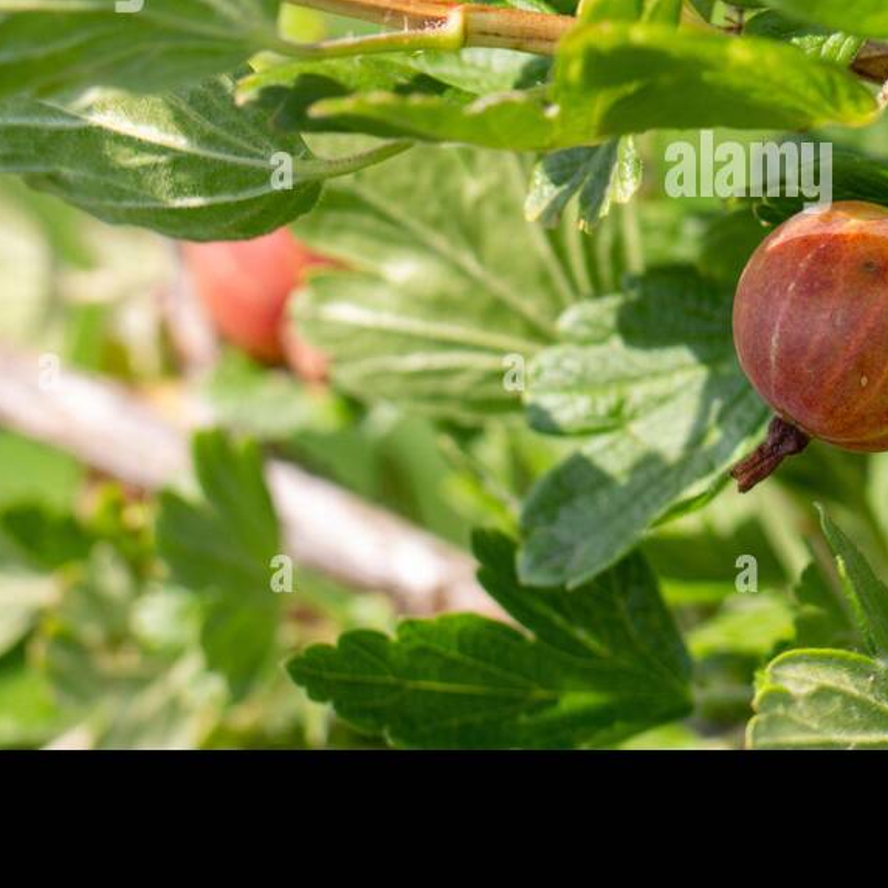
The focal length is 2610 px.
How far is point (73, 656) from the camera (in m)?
0.254
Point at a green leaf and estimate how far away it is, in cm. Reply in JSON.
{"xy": [628, 92], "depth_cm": 16.2}
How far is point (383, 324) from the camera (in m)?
0.232
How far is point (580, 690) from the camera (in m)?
0.207
